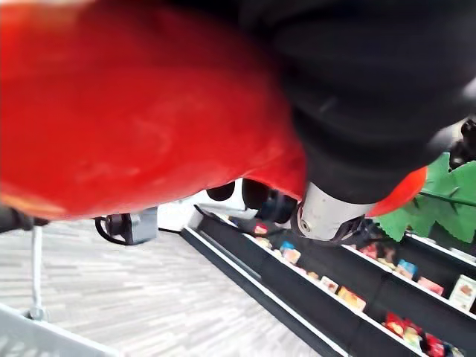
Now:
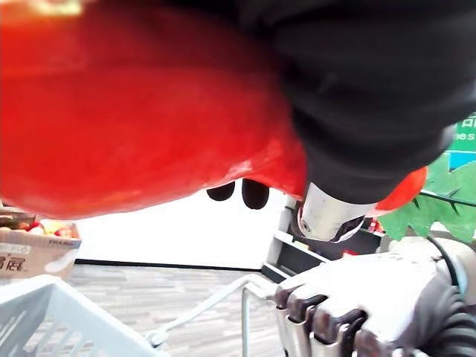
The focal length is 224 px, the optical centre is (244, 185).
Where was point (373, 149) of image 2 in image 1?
on the gripper
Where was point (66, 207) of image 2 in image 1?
on the gripper
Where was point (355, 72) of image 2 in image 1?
on the gripper
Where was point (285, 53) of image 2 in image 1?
on the gripper
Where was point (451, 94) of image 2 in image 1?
on the gripper
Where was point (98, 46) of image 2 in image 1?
on the gripper
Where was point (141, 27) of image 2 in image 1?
on the gripper
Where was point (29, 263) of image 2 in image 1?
out of view
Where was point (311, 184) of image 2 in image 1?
on the gripper
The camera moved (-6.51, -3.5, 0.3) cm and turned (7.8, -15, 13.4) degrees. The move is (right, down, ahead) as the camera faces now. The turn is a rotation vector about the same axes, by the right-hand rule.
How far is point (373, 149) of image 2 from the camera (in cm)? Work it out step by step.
Same point in image 1: it moves with the camera, so can't triangulate
Estimated depth ≈ 6.3 cm
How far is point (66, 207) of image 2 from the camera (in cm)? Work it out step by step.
Same point in image 1: it moves with the camera, so can't triangulate
Estimated depth ≈ 5.6 cm
